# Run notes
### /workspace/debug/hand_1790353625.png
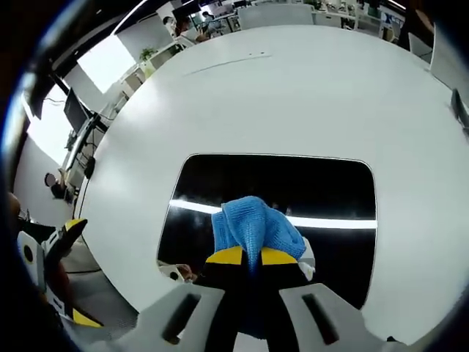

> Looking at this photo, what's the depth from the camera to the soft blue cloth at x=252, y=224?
10.3 centimetres.
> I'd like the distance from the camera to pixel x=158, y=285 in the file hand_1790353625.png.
14.0 centimetres.
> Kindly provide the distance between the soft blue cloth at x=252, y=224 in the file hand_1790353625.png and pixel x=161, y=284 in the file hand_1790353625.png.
15.4 centimetres.
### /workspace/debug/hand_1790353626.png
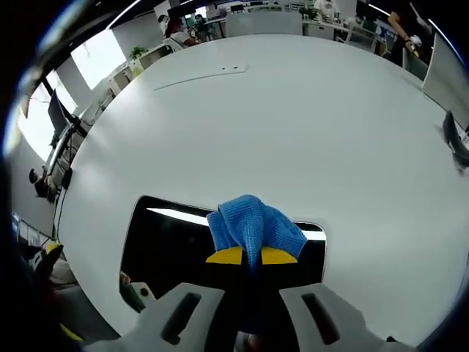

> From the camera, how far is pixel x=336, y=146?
16.8 centimetres.
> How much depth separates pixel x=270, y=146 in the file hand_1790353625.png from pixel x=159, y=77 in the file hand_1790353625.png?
36.4 centimetres.
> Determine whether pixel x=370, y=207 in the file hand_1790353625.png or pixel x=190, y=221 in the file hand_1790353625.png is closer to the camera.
Pixel x=370, y=207 in the file hand_1790353625.png.
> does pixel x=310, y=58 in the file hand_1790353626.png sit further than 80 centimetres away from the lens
Nope.
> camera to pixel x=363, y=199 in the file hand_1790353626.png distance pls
13.2 centimetres.
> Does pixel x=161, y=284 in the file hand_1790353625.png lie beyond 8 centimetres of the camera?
Yep.
